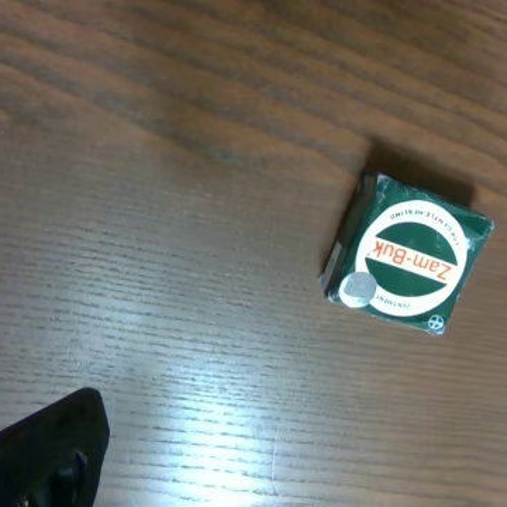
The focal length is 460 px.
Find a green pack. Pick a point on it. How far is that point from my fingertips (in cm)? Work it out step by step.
Where the fingertips would meet: at (318, 416), depth ≈ 9.5 cm
Green pack: at (411, 238), depth ≈ 20.9 cm
Forward = object depth - fingertip depth = 20.9 - 9.5 = 11.4 cm
Right of the fingertips ≈ 4.1 cm
Down from the fingertips ≈ -4.1 cm
Distance = √(forward² + right² + down²) = √(11.4² + 4.1² + (-4.1)²) = 12.8 cm
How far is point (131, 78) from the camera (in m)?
0.191
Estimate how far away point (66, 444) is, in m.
0.084
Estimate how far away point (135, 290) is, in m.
0.212
